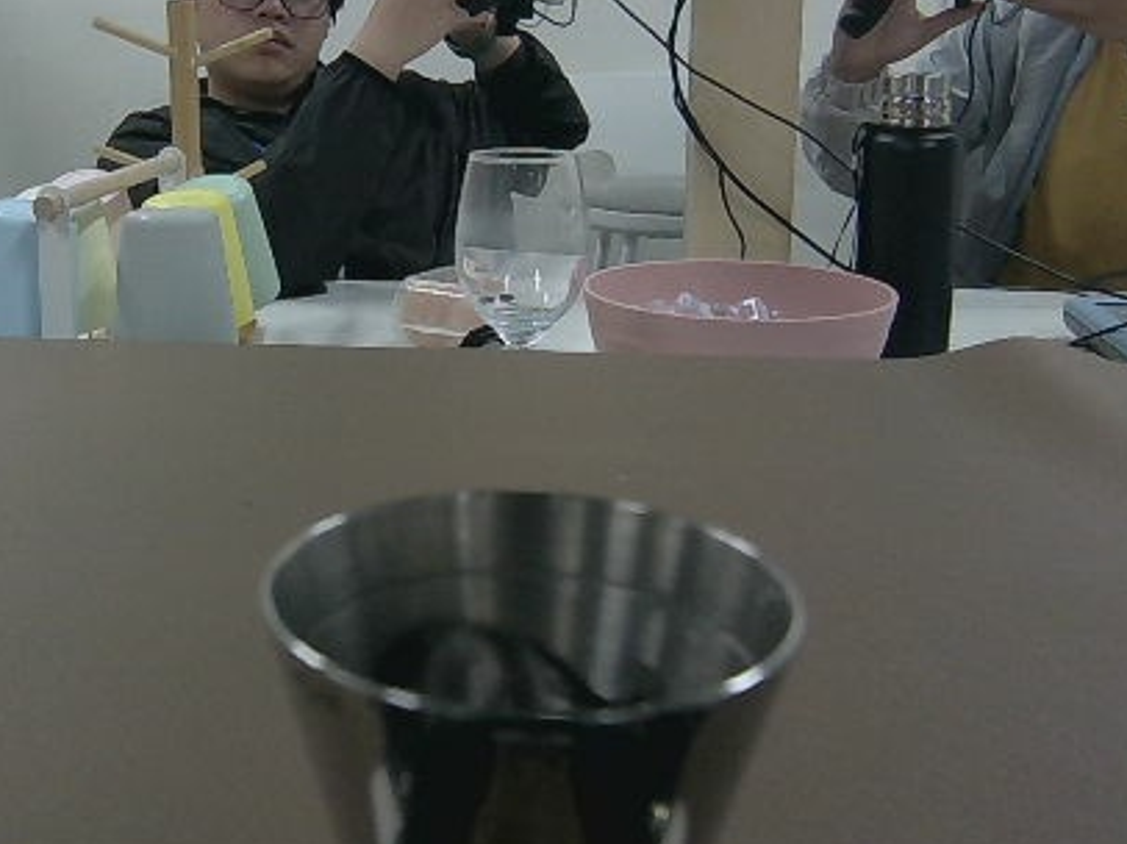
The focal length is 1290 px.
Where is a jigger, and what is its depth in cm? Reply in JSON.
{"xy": [531, 678], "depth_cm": 15.7}
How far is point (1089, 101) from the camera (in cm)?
146.8
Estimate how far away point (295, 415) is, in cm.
55.9
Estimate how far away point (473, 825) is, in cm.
13.0
